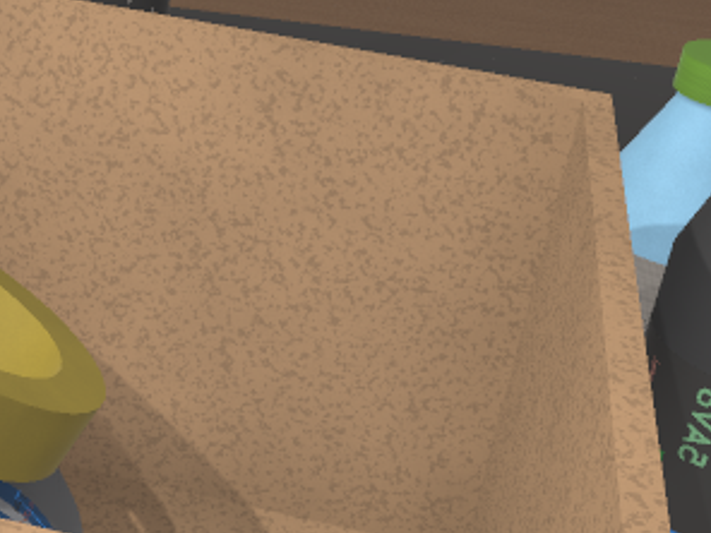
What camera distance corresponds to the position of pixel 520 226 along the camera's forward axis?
0.49 meters

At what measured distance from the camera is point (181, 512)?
54.1 cm

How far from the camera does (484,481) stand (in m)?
0.53

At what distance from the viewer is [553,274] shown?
460 millimetres

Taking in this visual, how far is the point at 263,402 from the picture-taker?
0.53 metres

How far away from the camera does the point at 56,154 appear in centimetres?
49.7

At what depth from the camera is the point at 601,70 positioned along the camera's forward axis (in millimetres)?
1009

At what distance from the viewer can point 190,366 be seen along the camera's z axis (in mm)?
528

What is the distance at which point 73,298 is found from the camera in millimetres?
521
